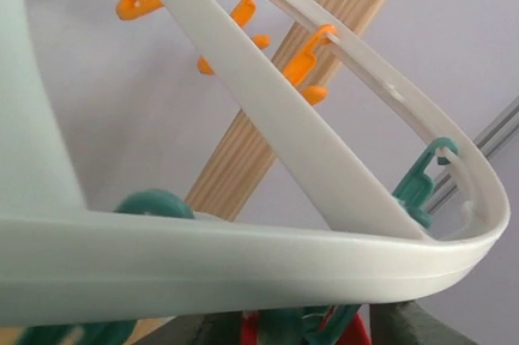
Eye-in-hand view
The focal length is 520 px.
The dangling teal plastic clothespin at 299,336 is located 16 millimeters from the end effector's fingertips.
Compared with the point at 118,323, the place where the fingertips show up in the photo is higher.
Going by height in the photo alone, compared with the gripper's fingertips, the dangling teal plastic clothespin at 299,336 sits lower.
